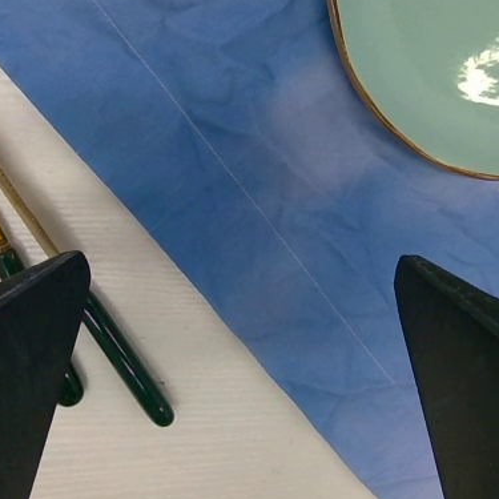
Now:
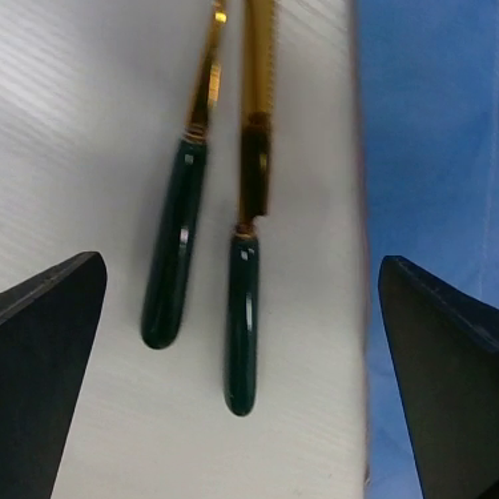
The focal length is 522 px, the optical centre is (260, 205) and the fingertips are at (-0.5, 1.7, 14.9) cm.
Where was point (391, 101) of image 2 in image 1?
[108, 155]
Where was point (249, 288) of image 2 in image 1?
[114, 342]
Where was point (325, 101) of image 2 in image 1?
[69, 177]
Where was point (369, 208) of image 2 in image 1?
[150, 229]
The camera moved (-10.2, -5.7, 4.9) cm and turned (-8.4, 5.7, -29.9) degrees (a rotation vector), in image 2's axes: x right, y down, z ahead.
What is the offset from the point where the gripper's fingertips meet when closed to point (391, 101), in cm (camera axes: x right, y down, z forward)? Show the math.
Match in image 1: (108, 155)
Lens distortion: small
Corrected for the turn = (108, 155) rotated by (8.4, -5.7, 29.9) degrees = (115, -12)
Disparity in x = 115 − 391 = -276 px
Pixels from centre = 115 − 260 = -145 px
Depth = (focal length × move right − pixels from centre × move ahead) / disparity = (522 × (-10.2) − (-145) × 4.9) / (-276) = (-5324.4 − (-710.5)) / (-276) = -4613.9 / (-276) = 16.7 cm
Right of the camera = (x − centre x) × depth / focal length = (391 − 260) × 16.7 / 522 = 4.2 cm
Down from the camera = (y − centre y) × depth / focal length = (101 − 205) × 16.7 / 522 = -3.3 cm
Offset = (right, down, depth) − fingertips = (4.2, -3.3, 16.7) − (-0.5, 1.7, 14.9) = (4.7, -5.0, 1.8) cm
If I closed now, would that point be between the fingertips? no
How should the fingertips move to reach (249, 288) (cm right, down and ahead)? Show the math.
Match in image 1: (114, 342)
Lens distortion: small
Corrected for the turn = (114, 342) rotated by (8.4, -5.7, 29.9) degrees = (30, 164)
Disparity in x = 30 − 249 = -219 px
Pixels from centre = 30 − 260 = -230 px
Depth = (focal length × move right − pixels from centre × move ahead) / disparity = (522 × (-10.2) − (-230) × 4.9) / (-219) = (-5324.4 − (-1127)) / (-219) = -4197.4 / (-219) = 19.2 cm
Right of the camera = (x − centre x) × depth / focal length = (249 − 260) × 19.2 / 522 = -0.4 cm
Down from the camera = (y − centre y) × depth / focal length = (288 − 205) × 19.2 / 522 = 3.1 cm
Offset = (right, down, depth) − fingertips = (-0.4, 3.1, 19.2) − (-0.5, 1.7, 14.9) = (0.1, 1.4, 4.3) cm
If I closed now, would that point be between the fingertips? no
